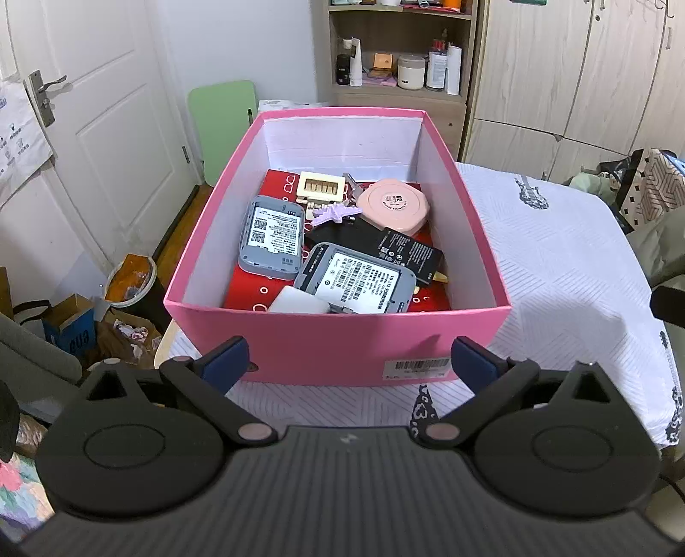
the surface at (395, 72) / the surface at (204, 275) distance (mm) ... 1136
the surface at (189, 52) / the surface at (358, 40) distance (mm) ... 851
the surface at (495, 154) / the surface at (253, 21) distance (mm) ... 1149
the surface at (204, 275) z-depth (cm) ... 22.9
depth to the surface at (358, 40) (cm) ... 91.7
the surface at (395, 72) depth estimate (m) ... 1.053
